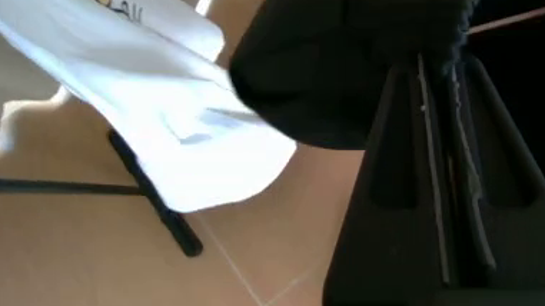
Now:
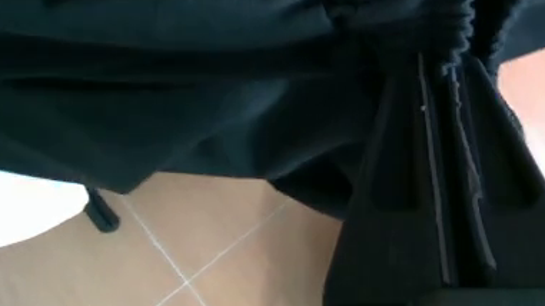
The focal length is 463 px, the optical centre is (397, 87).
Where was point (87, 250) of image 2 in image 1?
[175, 273]
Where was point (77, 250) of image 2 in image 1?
[166, 272]
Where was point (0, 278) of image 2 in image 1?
[100, 294]
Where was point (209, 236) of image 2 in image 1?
[284, 263]
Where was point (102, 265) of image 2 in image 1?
[186, 287]
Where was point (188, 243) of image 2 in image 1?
[264, 269]
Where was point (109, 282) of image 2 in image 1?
[192, 304]
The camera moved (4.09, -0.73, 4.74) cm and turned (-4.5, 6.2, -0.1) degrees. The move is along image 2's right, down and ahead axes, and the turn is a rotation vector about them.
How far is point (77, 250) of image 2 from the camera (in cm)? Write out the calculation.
In image 1: (166, 272)
Lens distortion: small
Corrected for the turn = (166, 272) rotated by (4.5, -6.2, 0.1) degrees = (107, 241)
Shift in x = 107 − 77 = 30 px
Pixels from centre = 107 − 397 = -290 px
Depth = (focal length × move right − pixels from centre × move ahead) / shift = (463 × 4.09 − (-290) × 4.74) / 30 = (1893.67 − (-1374.6)) / 30 = 3268.27 / 30 = 108.9 cm
